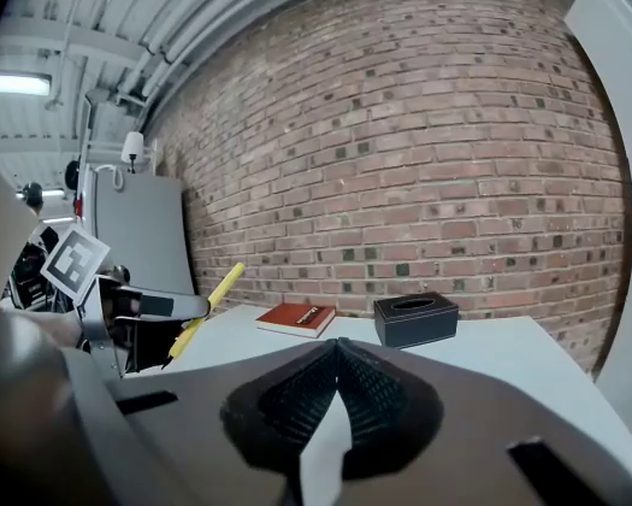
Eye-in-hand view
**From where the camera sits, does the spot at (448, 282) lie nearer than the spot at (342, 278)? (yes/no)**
Yes

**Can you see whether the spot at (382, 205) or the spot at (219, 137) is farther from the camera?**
spot at (219, 137)

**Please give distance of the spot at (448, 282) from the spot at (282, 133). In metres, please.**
0.811

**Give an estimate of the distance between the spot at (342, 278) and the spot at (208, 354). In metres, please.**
0.496

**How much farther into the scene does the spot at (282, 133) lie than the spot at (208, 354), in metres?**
0.165

